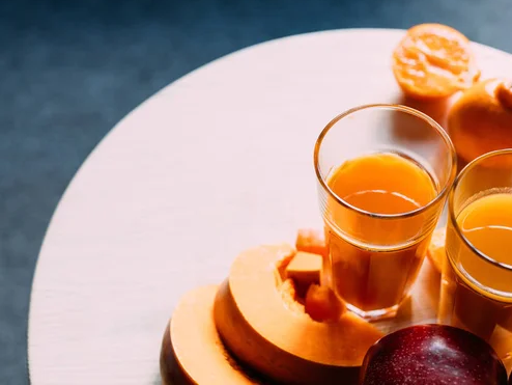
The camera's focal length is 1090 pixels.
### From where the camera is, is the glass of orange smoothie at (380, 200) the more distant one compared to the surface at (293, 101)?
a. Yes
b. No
b. No

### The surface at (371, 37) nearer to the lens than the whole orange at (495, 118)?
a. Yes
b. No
b. No

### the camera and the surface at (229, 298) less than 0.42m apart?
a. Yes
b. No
b. No

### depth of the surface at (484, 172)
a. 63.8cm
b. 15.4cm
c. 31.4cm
a. 63.8cm

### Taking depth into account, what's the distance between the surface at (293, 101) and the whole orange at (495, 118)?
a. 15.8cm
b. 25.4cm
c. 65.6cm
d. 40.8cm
a. 15.8cm

